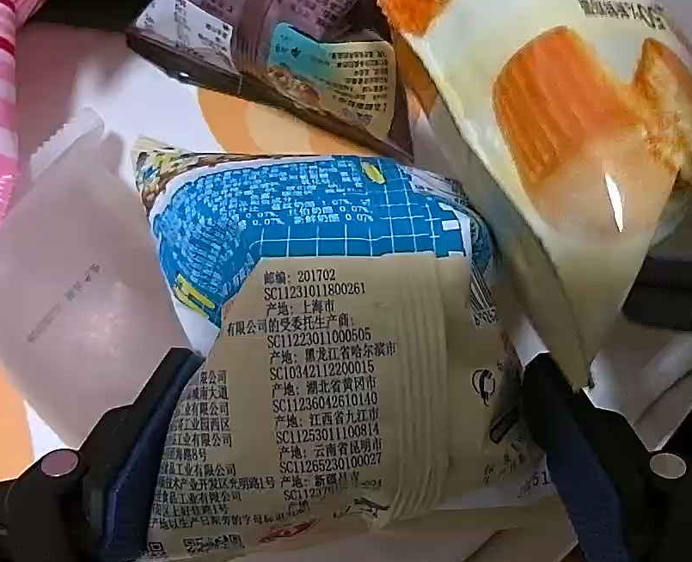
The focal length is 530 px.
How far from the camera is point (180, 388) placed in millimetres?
91

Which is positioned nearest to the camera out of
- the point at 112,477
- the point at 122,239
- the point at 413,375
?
the point at 112,477

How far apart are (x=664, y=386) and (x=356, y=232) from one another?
133 millimetres

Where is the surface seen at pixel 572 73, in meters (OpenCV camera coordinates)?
(0.043, -0.039, 0.088)

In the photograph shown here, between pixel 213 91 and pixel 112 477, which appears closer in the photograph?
pixel 112 477

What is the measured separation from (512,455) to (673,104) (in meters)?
0.08

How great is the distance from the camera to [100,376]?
165 mm

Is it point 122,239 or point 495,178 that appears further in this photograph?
point 122,239

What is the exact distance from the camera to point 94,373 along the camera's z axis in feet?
0.54

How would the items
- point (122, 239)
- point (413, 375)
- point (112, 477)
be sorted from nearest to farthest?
point (112, 477) → point (413, 375) → point (122, 239)

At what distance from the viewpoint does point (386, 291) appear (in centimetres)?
9.6

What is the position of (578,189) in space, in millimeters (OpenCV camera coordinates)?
(42, -16, 88)

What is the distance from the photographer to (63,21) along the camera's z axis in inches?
7.86

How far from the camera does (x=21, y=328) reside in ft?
0.54

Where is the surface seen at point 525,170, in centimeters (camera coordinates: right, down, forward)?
(3.3, -2.0, 9.2)

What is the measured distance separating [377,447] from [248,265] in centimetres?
4.0

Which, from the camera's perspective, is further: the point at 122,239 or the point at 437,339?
the point at 122,239

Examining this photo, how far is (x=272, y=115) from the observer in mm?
202

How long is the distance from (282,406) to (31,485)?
0.04 m

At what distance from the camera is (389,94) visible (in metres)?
0.16

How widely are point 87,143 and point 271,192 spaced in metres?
0.12

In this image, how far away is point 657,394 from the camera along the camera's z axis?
0.16m

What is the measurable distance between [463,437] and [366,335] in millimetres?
28
